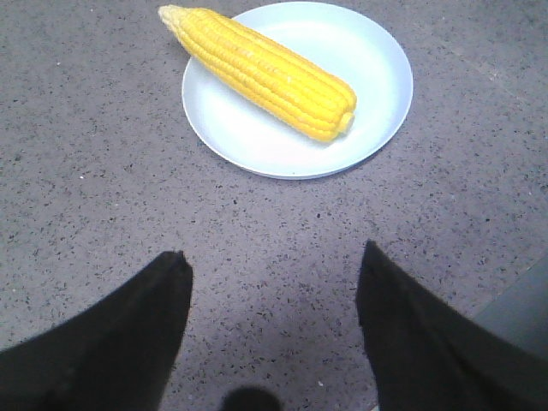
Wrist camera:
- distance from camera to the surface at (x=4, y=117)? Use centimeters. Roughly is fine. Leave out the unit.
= 36
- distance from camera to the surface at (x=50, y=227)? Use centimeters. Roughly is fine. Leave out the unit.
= 31
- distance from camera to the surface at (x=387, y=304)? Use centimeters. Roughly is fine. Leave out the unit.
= 10
